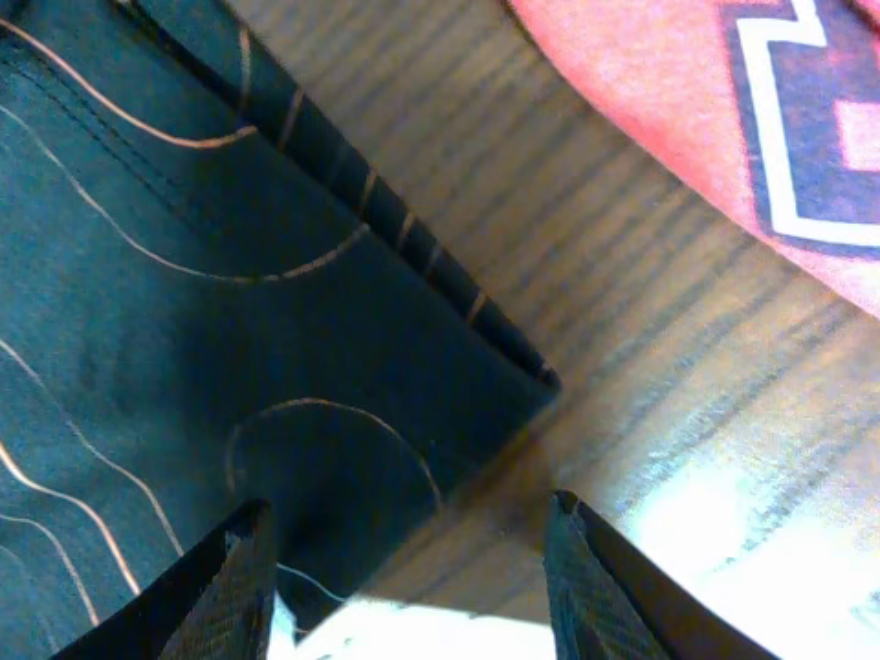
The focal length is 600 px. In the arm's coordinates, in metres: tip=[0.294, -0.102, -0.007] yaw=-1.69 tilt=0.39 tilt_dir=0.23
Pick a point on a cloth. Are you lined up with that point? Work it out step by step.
Cloth: pixel (811, 103)
Spot straight below the gripper: (408, 532)
Gap right in the image ~ 0.054 m
Gap up in the image ~ 0.065 m
Image right, in the arm's axes = (cos(yaw), sin(yaw)) = (cos(-1.69), sin(-1.69)) = (-0.119, -0.993)
Image up, in the arm's axes = (-sin(yaw), cos(yaw)) = (0.993, -0.119)
Move = gap right * image right + gap up * image up = 0.054 * (-0.119, -0.993) + 0.065 * (0.993, -0.119) = (0.058, -0.061) m
Goal = tip + move = (0.294, -0.102) + (0.058, -0.061) = (0.352, -0.163) m
Distance to move = sqrt(0.058**2 + (-0.061)**2) = 0.084 m
Lined up (within 0.02 m)? 0.084 >= 0.02, so no
